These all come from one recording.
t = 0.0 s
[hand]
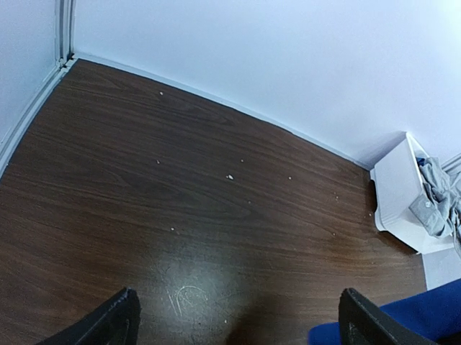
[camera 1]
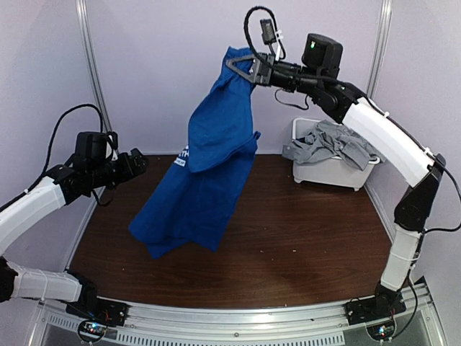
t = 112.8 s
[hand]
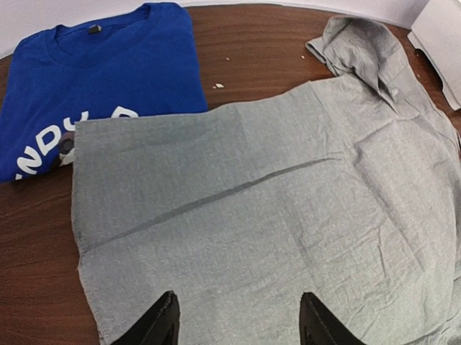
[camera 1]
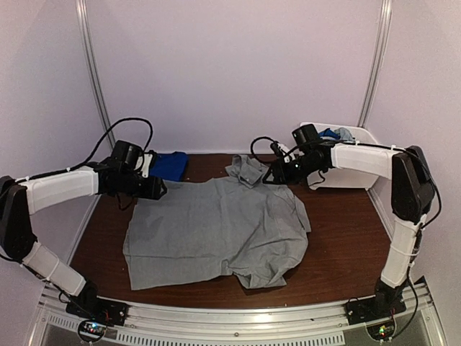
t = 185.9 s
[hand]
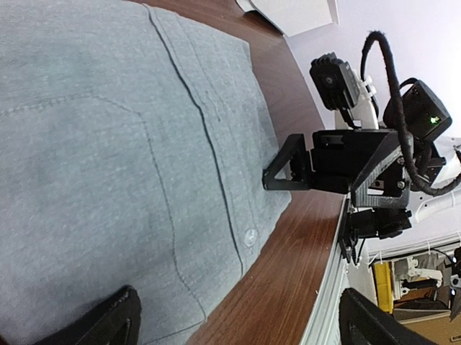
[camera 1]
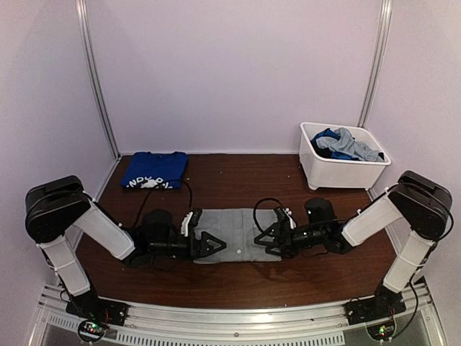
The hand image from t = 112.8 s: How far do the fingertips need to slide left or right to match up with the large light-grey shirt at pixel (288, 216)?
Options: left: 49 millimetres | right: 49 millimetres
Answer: right: 49 millimetres
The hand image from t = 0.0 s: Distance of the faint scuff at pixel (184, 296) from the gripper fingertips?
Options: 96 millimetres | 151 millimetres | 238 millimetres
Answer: 238 millimetres
